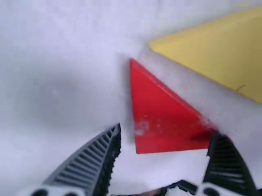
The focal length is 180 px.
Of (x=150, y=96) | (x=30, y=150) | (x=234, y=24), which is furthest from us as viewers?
(x=30, y=150)

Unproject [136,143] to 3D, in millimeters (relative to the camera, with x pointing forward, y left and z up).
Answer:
(129, -4, -32)

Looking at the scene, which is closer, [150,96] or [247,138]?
[150,96]

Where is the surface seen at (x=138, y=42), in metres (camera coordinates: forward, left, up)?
(0.091, -0.004, 0.027)

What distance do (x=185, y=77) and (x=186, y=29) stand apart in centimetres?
2.6

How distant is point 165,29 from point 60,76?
0.196 ft

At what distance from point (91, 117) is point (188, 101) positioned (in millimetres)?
61

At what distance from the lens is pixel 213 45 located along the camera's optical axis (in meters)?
0.090

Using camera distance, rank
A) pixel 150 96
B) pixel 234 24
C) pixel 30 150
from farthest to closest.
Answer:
pixel 30 150 > pixel 150 96 > pixel 234 24

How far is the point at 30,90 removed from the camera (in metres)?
0.105

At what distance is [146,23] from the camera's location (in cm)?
8.6

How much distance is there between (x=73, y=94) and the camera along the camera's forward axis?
108 millimetres

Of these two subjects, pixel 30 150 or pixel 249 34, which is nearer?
pixel 249 34

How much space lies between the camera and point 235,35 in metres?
0.087

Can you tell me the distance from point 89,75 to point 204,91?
67 mm

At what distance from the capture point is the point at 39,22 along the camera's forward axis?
0.275 feet

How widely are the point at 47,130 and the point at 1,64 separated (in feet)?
0.161

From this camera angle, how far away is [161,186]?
0.166 metres

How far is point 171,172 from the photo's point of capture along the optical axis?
155 mm

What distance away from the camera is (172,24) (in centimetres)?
8.7

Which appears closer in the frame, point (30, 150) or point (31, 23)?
point (31, 23)

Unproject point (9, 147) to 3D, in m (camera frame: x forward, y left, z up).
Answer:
(0.132, 0.087, -0.034)
